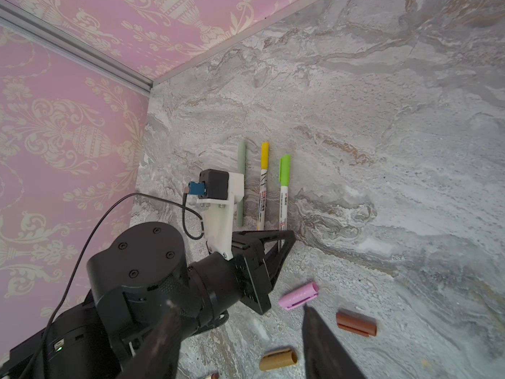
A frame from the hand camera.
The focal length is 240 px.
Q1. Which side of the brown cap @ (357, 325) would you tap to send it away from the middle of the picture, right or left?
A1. left

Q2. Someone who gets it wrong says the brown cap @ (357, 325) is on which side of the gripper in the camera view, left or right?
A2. left

